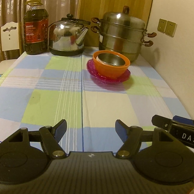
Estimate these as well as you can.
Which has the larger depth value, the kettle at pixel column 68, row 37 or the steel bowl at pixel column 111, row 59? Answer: kettle
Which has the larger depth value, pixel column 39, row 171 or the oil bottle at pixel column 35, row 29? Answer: oil bottle at pixel column 35, row 29
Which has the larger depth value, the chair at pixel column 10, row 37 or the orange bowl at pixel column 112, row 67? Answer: chair
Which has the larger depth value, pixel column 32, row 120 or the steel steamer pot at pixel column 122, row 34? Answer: steel steamer pot at pixel column 122, row 34
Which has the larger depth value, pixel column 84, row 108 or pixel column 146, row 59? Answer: pixel column 146, row 59
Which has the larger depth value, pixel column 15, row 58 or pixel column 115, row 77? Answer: pixel column 15, row 58
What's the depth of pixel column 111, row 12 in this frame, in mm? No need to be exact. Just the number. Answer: 463
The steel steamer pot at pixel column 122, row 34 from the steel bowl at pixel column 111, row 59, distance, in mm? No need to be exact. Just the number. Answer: 173
